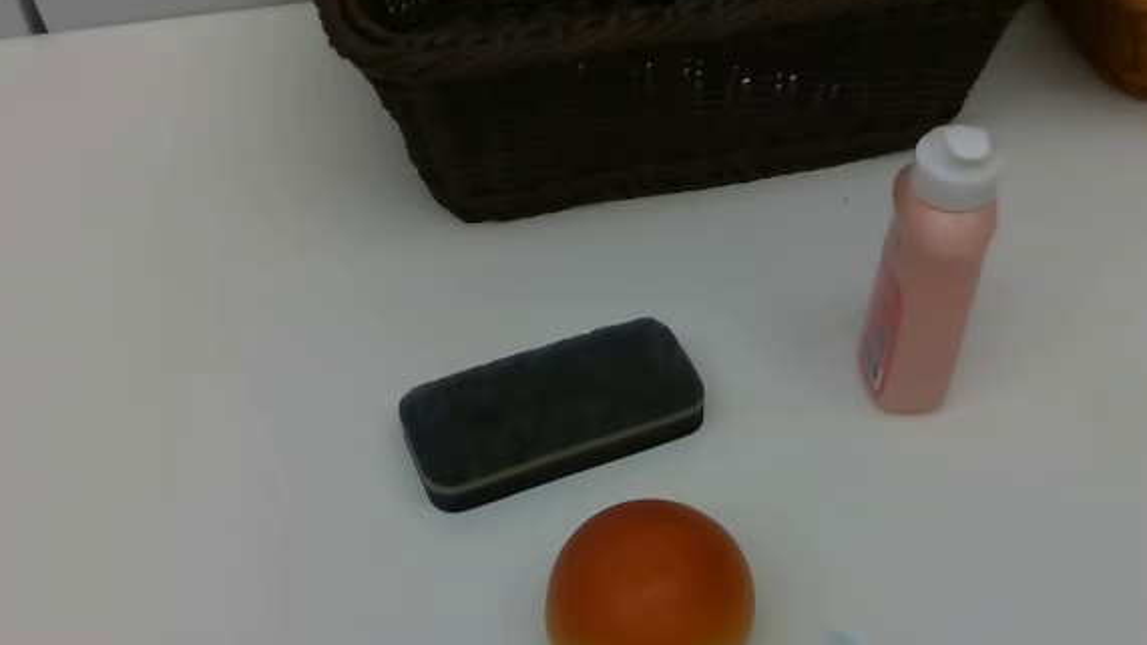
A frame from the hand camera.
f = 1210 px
Taking depth into account, what's the distance between the dark eraser block @ (551, 410) and the peach-coloured round fruit @ (651, 601)? (Unit: centimetres) -> A string stretched from the dark eraser block @ (551, 410) to the peach-coloured round fruit @ (651, 601) would measure 10.9 cm.
Can you tell whether the upright pink bottle @ (929, 270) is broader than 8 cm? Answer yes or no. -> no
Which of these is closer to the viewer: the dark eraser block @ (551, 410) or the peach-coloured round fruit @ (651, 601)? -> In the depth comparison of the dark eraser block @ (551, 410) and the peach-coloured round fruit @ (651, 601), the closer one is the peach-coloured round fruit.
What distance is the upright pink bottle @ (929, 270) from the camera at? (Unit: centimetres) -> Relative to the camera, the upright pink bottle @ (929, 270) sits at a depth of 41.8 cm.
Along whichever side is longest, how long is the dark eraser block @ (551, 410)? (Unit: centimetres) -> The estimate for the length of the dark eraser block @ (551, 410) is 11.3 cm.
